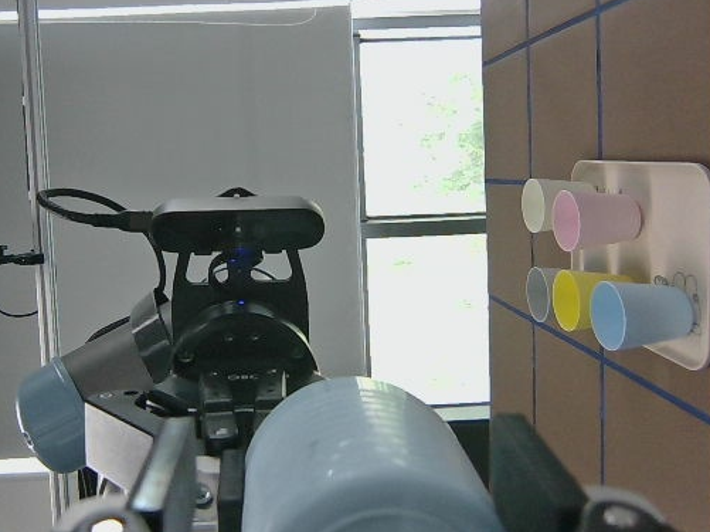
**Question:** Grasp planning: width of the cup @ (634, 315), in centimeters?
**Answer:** 6.5 cm.

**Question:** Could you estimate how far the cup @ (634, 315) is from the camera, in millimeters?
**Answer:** 682 mm.

